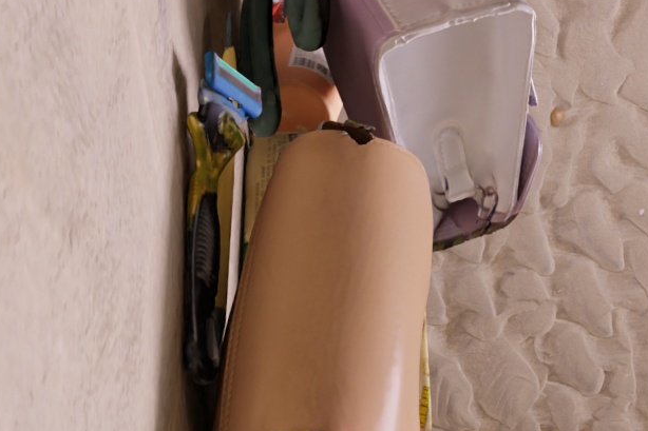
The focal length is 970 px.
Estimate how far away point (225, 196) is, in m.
0.47
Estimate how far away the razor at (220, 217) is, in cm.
42.5
